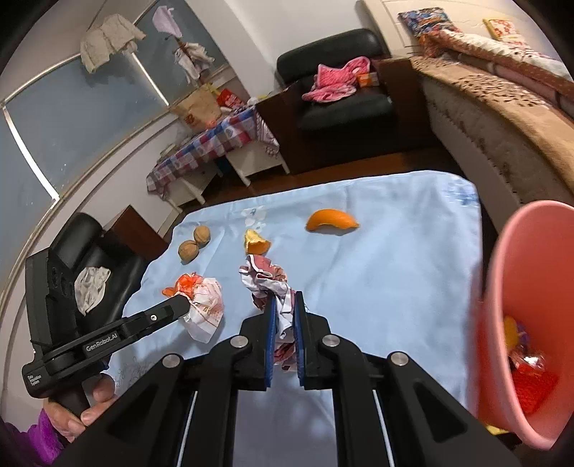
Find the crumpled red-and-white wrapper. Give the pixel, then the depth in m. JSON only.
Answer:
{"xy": [267, 280], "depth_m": 0.120}

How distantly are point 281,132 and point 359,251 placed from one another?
1160mm

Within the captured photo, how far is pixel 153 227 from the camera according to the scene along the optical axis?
1.81m

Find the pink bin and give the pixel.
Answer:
[531, 323]

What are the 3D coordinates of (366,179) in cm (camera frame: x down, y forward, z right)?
(-8.3, 26.5, 10.6)

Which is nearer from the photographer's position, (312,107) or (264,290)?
(264,290)

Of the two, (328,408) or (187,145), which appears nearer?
(328,408)

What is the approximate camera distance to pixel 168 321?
6.48 inches

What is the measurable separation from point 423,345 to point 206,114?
6.332 ft

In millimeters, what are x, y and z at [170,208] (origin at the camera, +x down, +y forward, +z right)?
(-352, 1984, -1156)

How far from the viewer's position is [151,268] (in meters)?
0.39

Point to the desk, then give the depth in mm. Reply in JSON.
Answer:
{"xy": [394, 252], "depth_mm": 201}

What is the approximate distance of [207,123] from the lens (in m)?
1.46

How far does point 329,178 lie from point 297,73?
2.883ft

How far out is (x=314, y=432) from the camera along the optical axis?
12.6 centimetres

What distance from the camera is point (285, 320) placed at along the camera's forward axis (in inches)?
4.37

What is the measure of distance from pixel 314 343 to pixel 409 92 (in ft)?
4.05

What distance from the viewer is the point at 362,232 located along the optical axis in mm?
235

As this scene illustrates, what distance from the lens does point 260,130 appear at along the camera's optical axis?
3.935 ft

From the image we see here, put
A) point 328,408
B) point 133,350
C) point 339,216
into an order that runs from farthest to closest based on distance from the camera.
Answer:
point 133,350, point 339,216, point 328,408
